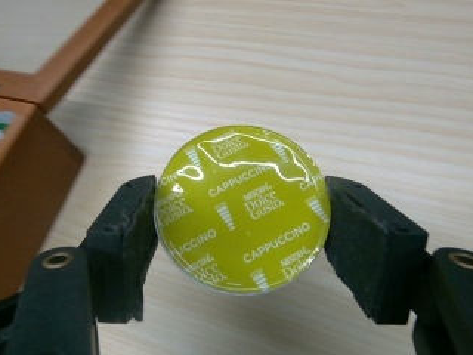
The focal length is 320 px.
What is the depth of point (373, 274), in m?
0.069
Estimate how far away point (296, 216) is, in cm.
8.3
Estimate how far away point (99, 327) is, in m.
0.151
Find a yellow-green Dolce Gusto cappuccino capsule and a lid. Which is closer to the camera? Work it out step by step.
Yellow-green Dolce Gusto cappuccino capsule: pixel (243, 210), depth ≈ 8.3 cm
Lid: pixel (37, 86), depth ≈ 15.9 cm
Depths: 8.3 < 15.9
Closer to the camera: yellow-green Dolce Gusto cappuccino capsule
